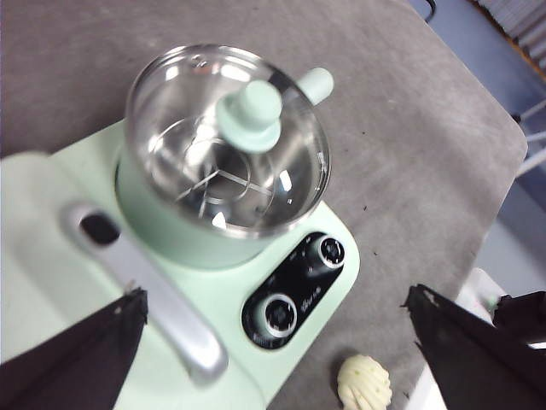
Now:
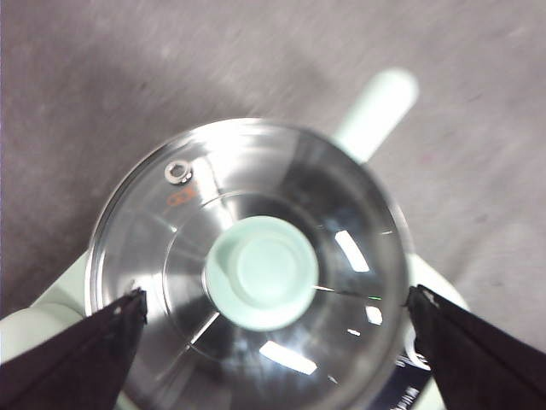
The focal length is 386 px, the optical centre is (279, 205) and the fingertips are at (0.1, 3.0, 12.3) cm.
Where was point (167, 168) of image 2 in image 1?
[191, 57]
